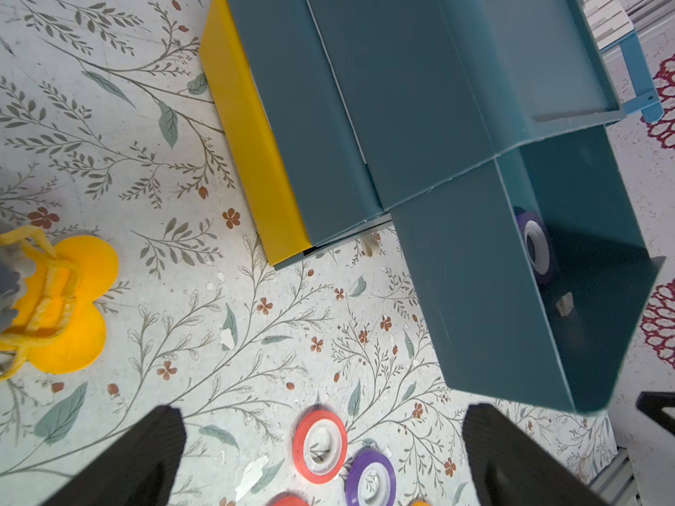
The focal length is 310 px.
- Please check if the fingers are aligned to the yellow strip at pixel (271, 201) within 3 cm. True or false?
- False.
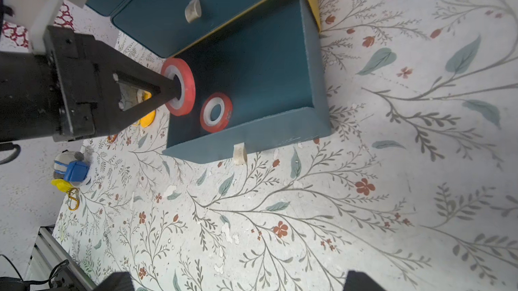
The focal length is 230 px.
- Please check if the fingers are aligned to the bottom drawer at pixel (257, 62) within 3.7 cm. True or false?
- False.
